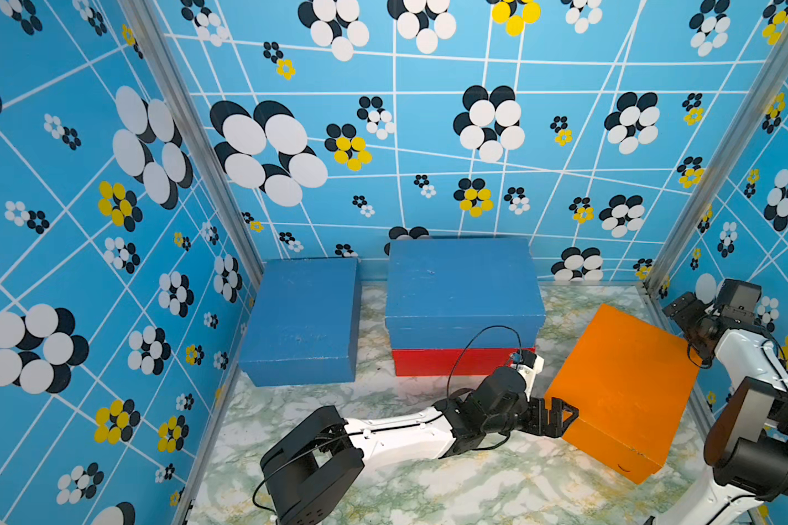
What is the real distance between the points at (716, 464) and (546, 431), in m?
0.250
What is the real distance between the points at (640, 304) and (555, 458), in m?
0.562
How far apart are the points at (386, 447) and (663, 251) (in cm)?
103.2
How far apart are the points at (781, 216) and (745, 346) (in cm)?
39.3
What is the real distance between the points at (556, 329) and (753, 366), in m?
0.576
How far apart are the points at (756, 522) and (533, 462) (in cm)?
47.4
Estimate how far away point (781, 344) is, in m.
0.786
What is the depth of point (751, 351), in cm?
59.8
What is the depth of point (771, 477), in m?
0.490
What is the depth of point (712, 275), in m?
1.014
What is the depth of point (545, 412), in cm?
71.1
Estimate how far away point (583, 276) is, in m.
1.260
